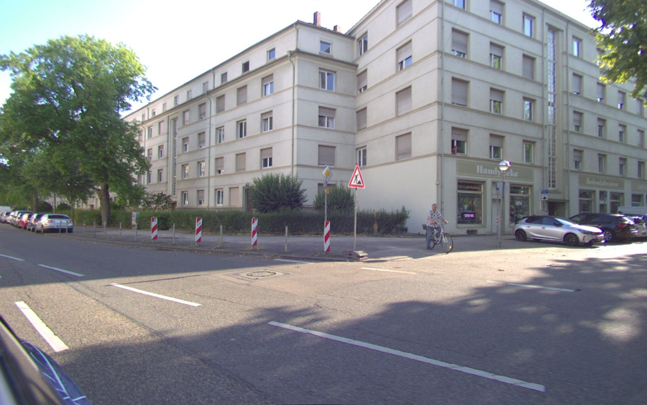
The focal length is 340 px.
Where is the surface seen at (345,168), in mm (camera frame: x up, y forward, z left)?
(2644, 27543, -2179)

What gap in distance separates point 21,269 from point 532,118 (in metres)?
29.4

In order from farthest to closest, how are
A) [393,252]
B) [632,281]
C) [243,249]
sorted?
[243,249]
[393,252]
[632,281]

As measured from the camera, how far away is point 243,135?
3094 cm

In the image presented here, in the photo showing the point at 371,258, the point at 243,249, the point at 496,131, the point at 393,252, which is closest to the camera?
the point at 371,258

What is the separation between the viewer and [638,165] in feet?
104

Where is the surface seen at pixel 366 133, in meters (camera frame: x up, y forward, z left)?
(5.21, 26.54, -3.79)

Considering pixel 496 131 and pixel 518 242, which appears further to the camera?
pixel 496 131

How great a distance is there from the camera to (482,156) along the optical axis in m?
21.7

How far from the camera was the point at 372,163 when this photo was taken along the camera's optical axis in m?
25.6

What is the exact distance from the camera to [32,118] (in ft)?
87.4

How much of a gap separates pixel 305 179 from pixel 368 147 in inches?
216

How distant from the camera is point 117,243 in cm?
1649

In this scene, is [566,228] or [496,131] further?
[496,131]

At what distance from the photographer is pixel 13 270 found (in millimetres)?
8814

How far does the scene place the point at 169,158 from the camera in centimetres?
4147

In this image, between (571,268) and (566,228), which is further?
(566,228)

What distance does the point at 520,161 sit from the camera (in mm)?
23606

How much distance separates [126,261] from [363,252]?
7.75 metres

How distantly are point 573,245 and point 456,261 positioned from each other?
34.8 ft

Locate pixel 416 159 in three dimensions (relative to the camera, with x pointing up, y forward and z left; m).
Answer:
(2.57, 21.43, -6.23)

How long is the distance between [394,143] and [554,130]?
13490 millimetres

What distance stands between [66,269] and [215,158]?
25916 millimetres
